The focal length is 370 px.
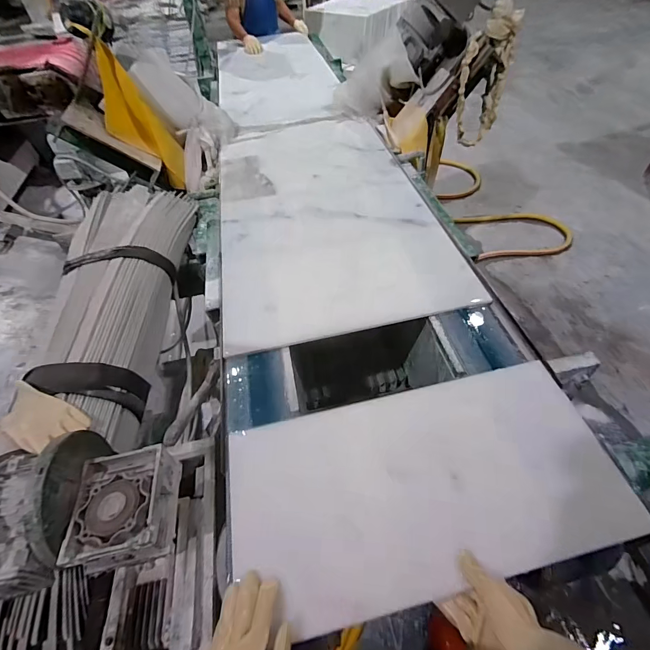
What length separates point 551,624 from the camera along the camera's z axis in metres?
1.03

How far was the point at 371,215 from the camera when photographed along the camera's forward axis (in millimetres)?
1044

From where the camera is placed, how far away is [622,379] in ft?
4.79

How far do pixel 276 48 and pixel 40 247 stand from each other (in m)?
1.88

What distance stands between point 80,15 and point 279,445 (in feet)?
7.09

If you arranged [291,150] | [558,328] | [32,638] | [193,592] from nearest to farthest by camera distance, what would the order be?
[193,592], [32,638], [291,150], [558,328]

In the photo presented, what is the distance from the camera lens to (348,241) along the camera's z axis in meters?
1.02

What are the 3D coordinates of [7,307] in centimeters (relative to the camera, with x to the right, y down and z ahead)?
(-161.3, -9.8, 195.6)

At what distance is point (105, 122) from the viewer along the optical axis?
1240 millimetres

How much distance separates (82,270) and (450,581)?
111.4 cm

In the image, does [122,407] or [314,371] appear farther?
[314,371]

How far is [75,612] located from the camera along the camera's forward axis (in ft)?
2.21

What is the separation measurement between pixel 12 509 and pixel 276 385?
421mm

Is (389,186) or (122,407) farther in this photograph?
(389,186)

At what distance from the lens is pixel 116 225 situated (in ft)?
3.72

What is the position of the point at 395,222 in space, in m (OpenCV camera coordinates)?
(0.202, -0.292, 1.012)

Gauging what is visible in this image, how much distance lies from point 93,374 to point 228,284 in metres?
0.36

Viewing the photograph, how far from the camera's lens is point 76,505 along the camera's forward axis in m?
0.55

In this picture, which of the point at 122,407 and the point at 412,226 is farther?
the point at 412,226

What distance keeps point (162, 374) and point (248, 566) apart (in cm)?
82.7

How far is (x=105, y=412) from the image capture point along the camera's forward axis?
83.3cm

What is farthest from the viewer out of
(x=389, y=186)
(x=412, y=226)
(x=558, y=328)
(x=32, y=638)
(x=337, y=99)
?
(x=558, y=328)

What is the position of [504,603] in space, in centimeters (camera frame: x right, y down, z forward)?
(21.9, 33.6, 43.8)
